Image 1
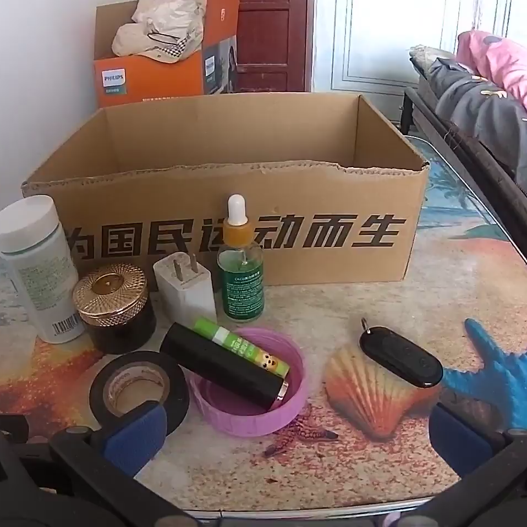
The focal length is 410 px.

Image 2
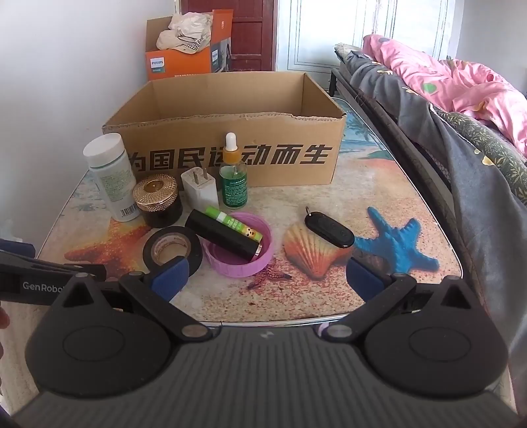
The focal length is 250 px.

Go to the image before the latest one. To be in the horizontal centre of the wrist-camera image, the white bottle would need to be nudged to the right.
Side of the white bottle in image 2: left.
